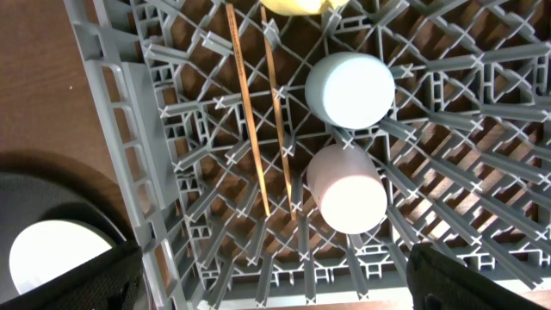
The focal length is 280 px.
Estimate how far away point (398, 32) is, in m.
0.297
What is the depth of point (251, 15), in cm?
29.4
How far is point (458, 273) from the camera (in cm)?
7.1
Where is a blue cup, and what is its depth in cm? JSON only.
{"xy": [349, 90], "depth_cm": 21.7}
